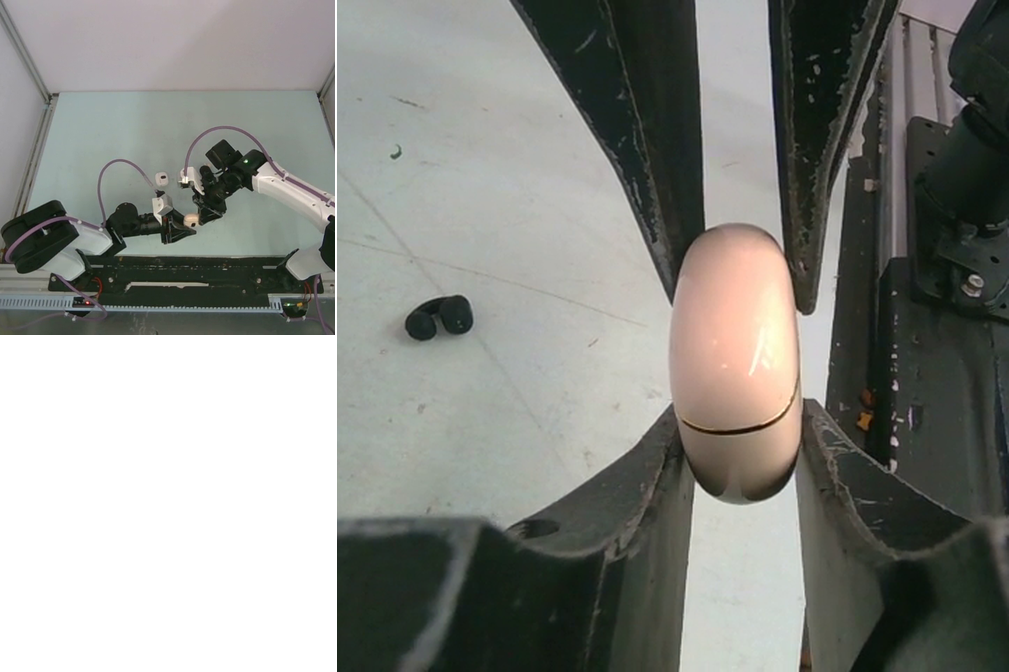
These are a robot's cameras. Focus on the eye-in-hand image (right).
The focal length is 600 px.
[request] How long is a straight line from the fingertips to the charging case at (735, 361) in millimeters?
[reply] 52 mm.
